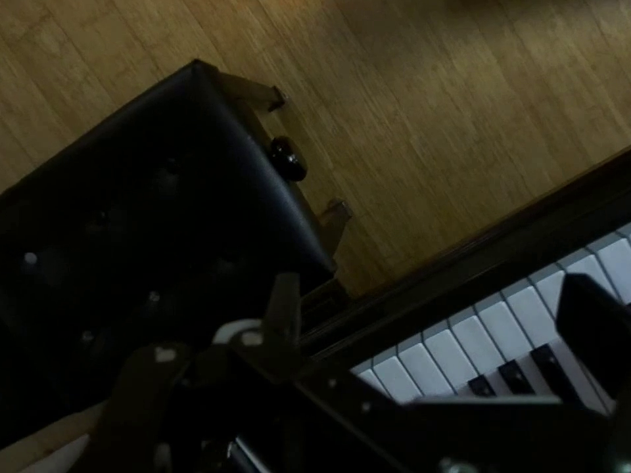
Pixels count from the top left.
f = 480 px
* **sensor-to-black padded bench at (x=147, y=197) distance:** 677 millimetres
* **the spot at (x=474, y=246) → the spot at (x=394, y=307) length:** 87 millimetres
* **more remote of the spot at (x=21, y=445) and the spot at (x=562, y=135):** The spot at (x=21, y=445)
